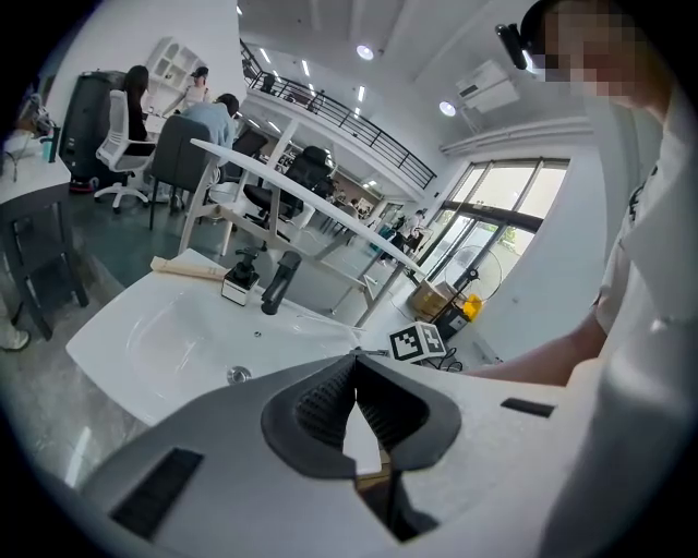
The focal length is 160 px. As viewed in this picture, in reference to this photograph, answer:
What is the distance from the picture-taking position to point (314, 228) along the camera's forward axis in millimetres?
3069

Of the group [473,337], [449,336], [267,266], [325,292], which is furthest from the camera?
[449,336]

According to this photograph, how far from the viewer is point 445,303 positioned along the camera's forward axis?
2.561 m

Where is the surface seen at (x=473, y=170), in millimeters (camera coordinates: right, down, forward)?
(3830, -3307, 3932)

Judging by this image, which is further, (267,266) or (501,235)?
(501,235)

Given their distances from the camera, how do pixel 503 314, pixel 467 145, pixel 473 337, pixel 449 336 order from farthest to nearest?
pixel 467 145 → pixel 449 336 → pixel 473 337 → pixel 503 314

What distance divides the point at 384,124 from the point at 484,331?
20.094 feet

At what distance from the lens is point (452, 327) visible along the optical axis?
229.8 centimetres

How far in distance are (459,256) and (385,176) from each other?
3493 mm

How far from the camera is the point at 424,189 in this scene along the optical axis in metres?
5.235

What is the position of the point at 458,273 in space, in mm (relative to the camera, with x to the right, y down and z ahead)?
(2318, -60, 3208)

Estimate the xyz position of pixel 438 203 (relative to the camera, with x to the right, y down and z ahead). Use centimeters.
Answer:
(272.2, -226.6, 454.6)

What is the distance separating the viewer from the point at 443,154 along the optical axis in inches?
178.78

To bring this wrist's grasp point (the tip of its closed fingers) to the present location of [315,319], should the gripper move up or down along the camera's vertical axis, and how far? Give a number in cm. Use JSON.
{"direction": "down", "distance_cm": 7.9}

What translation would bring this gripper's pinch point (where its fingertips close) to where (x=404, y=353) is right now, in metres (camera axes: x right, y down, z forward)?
(0.080, 0.078, 0.145)

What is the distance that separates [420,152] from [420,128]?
0.824 meters

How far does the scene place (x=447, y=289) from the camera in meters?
2.704

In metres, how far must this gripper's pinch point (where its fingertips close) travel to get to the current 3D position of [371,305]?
0.766

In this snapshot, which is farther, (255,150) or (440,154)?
(440,154)

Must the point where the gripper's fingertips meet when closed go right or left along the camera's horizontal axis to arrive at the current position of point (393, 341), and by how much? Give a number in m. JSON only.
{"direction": "right", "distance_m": 0.067}

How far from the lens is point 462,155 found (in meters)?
4.129

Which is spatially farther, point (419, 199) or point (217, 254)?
point (419, 199)

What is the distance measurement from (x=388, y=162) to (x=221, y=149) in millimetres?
5489

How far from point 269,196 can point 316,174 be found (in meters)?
0.530

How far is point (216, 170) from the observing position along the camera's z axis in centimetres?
82.8

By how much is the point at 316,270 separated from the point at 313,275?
0.122 m

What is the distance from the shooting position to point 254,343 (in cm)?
33.6
